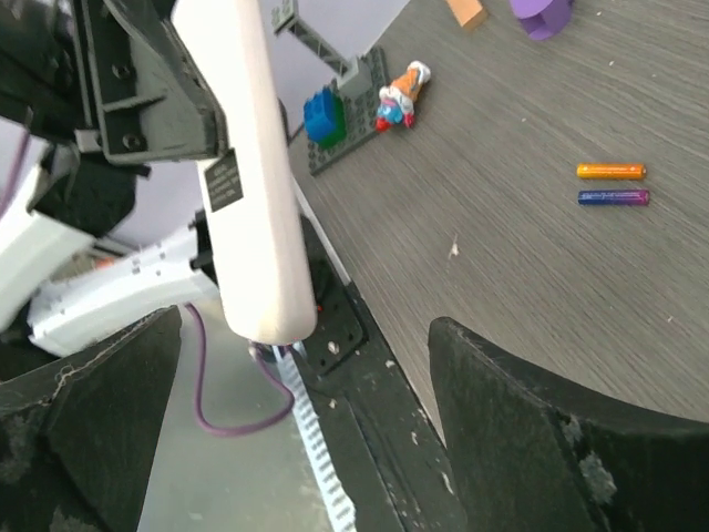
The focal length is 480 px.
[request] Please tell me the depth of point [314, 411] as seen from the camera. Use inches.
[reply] About 18.3 inches.
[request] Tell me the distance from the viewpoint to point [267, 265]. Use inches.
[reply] Somewhere near 6.2 inches.
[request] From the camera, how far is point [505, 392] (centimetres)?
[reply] That's 9.2 centimetres.
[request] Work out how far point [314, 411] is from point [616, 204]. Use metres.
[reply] Straight line: 0.311 metres.
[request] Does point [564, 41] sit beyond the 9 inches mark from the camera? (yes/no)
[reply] yes
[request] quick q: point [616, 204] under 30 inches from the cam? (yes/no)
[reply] yes
